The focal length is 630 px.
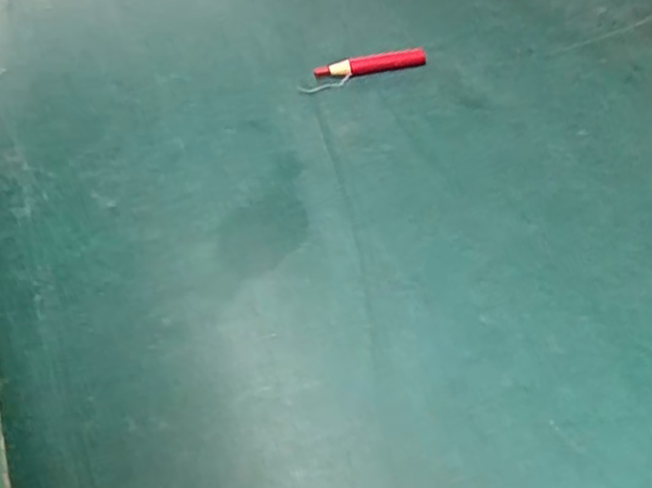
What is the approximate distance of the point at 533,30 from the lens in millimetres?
453

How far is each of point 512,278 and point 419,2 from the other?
0.836 ft

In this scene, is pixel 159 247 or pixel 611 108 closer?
pixel 159 247

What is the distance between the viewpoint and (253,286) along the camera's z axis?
32.0 cm

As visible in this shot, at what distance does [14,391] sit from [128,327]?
0.05 meters

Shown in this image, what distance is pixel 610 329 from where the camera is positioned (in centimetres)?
28.8

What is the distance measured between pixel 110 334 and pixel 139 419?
0.161 ft

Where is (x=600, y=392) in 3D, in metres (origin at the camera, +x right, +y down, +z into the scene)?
(0.124, 0.067, 0.265)

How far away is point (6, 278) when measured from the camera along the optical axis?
330 millimetres

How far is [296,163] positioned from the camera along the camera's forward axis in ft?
1.24

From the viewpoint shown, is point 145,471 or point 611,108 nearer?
point 145,471

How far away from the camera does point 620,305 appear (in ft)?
0.97

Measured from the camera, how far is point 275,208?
1.173ft

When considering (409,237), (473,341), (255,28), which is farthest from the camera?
(255,28)

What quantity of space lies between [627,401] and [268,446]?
6.29 inches

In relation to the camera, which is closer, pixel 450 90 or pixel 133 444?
pixel 133 444

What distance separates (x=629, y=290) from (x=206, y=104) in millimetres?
271

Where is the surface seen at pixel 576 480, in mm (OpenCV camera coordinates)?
(102, 97, 237)

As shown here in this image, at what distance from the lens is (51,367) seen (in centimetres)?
29.5

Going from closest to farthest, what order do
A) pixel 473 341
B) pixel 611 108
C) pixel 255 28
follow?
1. pixel 473 341
2. pixel 611 108
3. pixel 255 28

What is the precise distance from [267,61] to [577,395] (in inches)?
11.66

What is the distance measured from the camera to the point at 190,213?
35.7 centimetres

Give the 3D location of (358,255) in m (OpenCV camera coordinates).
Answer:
(0.018, 0.007, 0.331)
